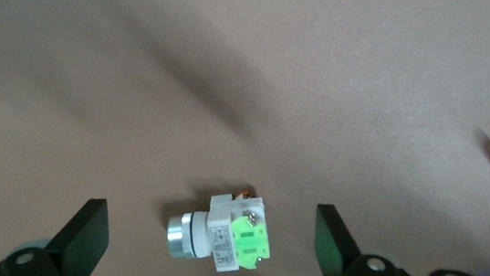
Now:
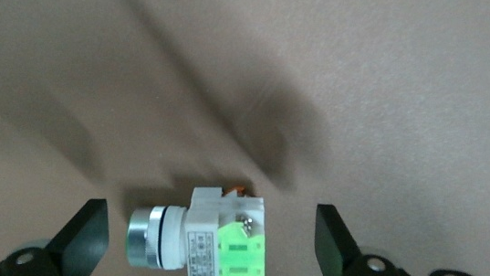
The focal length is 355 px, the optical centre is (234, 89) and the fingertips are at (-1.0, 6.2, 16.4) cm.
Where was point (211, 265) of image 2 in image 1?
[230, 249]
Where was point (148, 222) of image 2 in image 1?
[181, 225]
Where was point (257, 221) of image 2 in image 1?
[259, 214]
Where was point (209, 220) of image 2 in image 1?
[224, 217]
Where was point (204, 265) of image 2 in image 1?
[225, 250]
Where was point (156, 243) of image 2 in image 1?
[189, 239]
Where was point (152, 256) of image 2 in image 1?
[188, 249]
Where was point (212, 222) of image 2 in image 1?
[226, 218]
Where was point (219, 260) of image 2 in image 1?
[235, 246]
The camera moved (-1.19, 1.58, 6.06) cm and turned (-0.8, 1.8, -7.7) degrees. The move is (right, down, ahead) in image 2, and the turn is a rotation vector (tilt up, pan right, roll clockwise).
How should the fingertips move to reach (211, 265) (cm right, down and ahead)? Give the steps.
Same point in image 1: (230, 249)
Lens distortion: small
With the camera's turn undone = (230, 249) rotated by (0.8, -1.8, 7.7) degrees = (198, 241)
Parallax in y = 241 - 265 = -24 px
Pixels from centre = 241 - 89 = 152 px
Depth = (focal length * move down - pixels from centre * move ahead) / parallax = (355 * 1.58 - 152 * 6.06) / (-24) = (560.9 - 921.12) / (-24) = -360.22 / (-24) = 15.0 cm
Right of the camera = (x - centre x) * depth / focal length = (211 - 234) * 15.0 / 355 = -1.0 cm
Down from the camera = (y - centre y) * depth / focal length = (265 - 89) * 15.0 / 355 = 7.4 cm
Offset = (right, down, depth) - fingertips = (-1.0, 7.4, 15.0) - (-1.0, 6.2, 16.4) = (0.0, 1.2, -1.4) cm
Would closing now pinch that exact spot? maybe
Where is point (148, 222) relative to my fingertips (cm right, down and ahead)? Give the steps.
Same point in image 1: (181, 225)
Lens distortion: small
With the camera's turn undone = (181, 225) rotated by (0.8, -1.8, 7.7) degrees = (152, 211)
Parallax in y = 211 - 222 = -11 px
Pixels from centre = 211 - 89 = 122 px
Depth = (focal length * move down - pixels from centre * move ahead) / parallax = (355 * 1.58 - 122 * 6.06) / (-11) = (560.9 - 739.32) / (-11) = -178.42 / (-11) = 16.2 cm
Right of the camera = (x - centre x) * depth / focal length = (148 - 234) * 16.2 / 355 = -3.9 cm
Down from the camera = (y - centre y) * depth / focal length = (222 - 89) * 16.2 / 355 = 6.1 cm
Offset = (right, down, depth) - fingertips = (-3.9, 6.1, 16.2) - (-1.0, 6.2, 16.4) = (-2.9, -0.1, -0.2) cm
Would closing now pinch that exact spot? maybe
